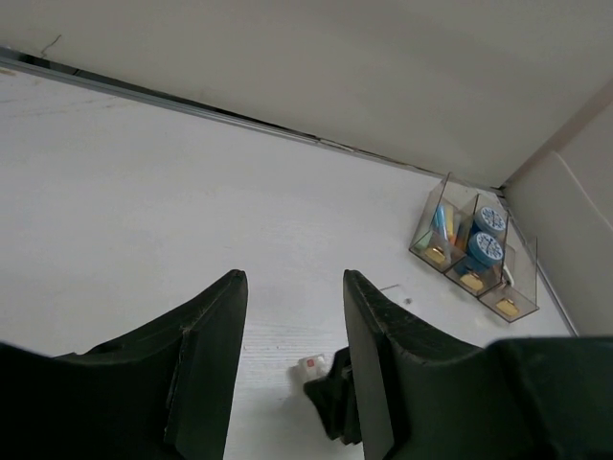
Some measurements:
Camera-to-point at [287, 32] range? Around 61.3 cm.
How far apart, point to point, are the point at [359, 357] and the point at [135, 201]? Around 48.9 cm.
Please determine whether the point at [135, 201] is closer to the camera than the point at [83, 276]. No.
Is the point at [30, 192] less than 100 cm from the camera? Yes.
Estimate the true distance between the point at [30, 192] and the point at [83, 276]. Around 13.7 cm.
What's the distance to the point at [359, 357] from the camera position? Around 10.3 cm.
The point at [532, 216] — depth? Around 94.9 cm.
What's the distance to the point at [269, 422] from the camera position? Around 42.0 cm.
